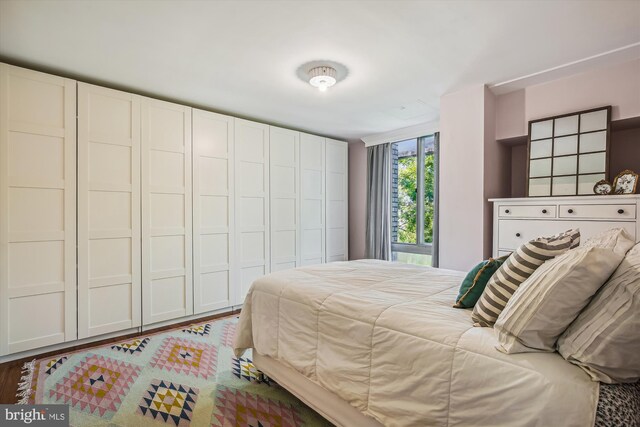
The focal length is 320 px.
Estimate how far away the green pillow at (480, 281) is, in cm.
154.3
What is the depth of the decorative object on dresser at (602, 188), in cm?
252.7
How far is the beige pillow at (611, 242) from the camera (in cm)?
151.0
